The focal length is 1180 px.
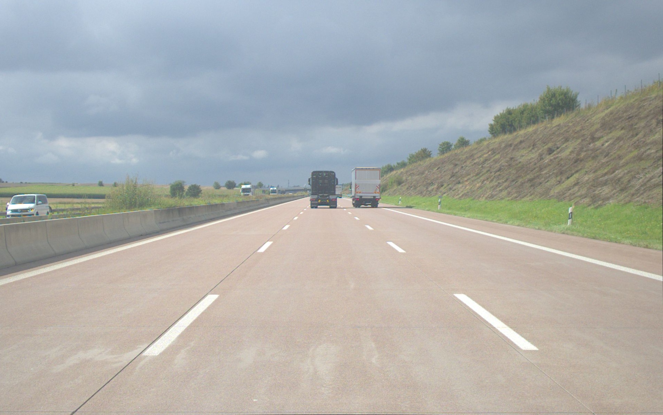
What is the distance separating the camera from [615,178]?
65.3m

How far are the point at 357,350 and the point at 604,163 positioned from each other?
6635 cm

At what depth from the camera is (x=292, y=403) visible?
8541 millimetres

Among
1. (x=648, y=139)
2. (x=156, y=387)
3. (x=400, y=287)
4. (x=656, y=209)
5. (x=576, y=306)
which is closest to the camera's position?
(x=156, y=387)

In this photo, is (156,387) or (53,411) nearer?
(53,411)

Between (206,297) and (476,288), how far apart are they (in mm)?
4441

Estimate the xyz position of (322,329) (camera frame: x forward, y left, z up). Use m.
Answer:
(12.94, 0.07, -1.36)

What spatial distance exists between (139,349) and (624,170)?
5751 cm

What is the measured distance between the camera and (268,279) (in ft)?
64.5

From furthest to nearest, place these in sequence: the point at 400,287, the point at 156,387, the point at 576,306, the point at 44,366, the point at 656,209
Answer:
the point at 656,209 → the point at 400,287 → the point at 576,306 → the point at 44,366 → the point at 156,387

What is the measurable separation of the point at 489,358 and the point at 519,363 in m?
0.40

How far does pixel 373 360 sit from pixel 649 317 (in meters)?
5.07

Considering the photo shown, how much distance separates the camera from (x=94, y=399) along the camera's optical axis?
860cm

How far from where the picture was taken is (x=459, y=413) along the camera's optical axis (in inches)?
321

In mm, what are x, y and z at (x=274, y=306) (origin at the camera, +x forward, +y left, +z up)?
(15422, 719, -1333)

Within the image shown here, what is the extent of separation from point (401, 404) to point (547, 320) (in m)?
5.96

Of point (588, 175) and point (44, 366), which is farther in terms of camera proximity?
point (588, 175)

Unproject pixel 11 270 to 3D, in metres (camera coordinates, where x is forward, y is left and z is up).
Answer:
(22.03, 5.92, -1.24)

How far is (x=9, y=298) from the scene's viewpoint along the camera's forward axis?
53.9ft

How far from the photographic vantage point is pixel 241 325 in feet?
43.6

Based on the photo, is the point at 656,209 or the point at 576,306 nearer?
the point at 576,306

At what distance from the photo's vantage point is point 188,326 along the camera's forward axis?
13163 mm

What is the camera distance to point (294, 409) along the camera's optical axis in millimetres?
8228
